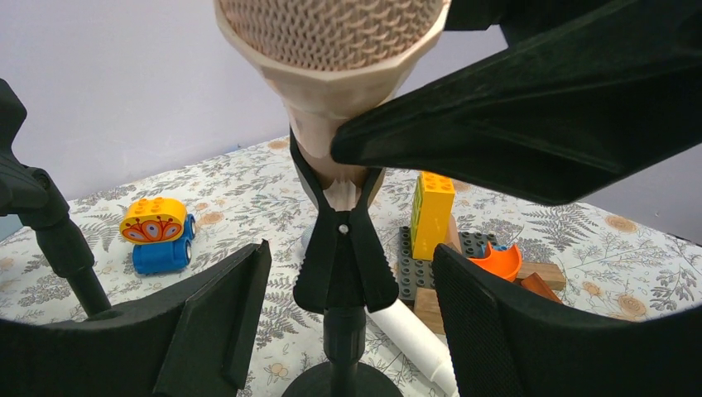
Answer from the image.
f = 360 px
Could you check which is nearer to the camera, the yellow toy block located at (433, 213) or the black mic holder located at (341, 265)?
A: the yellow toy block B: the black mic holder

B

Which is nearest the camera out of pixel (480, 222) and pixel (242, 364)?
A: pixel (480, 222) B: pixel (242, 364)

B

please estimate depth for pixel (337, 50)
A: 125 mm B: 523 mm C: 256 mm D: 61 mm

D

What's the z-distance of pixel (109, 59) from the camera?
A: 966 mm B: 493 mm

B

